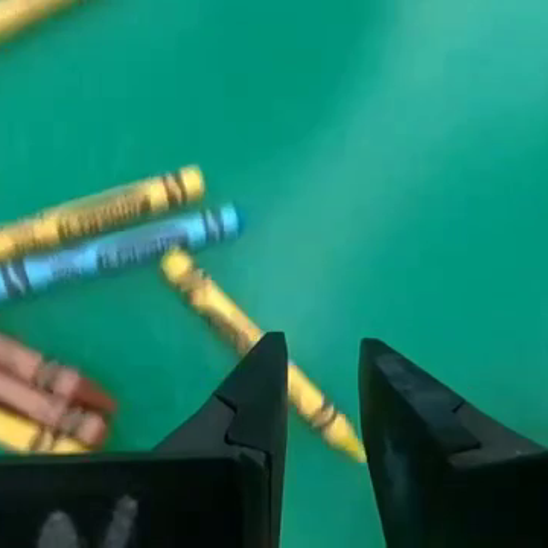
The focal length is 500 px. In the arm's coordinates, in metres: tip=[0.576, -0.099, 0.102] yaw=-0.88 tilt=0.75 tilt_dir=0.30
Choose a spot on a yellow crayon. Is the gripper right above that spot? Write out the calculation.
Yellow crayon: pixel (229, 321)
Where the gripper would land: (235, 391)
Offset right in the image ~ -0.004 m
Offset up in the image ~ 0.023 m
Image right, in the arm's axes = (cos(yaw), sin(yaw)) = (cos(-0.88), sin(-0.88)) = (0.637, -0.771)
Image up, in the arm's axes = (-sin(yaw), cos(yaw)) = (0.771, 0.637)
Move = offset right * image right + offset up * image up = -0.004 * (0.637, -0.771) + 0.023 * (0.771, 0.637) = (0.015, 0.018) m
Target = tip + move = (0.576, -0.099) + (0.015, 0.018) = (0.591, -0.081) m
Distance to move = sqrt(0.015**2 + 0.018**2) = 0.023 m
Lined up (within 0.02 m)? 0.023 >= 0.02, so no
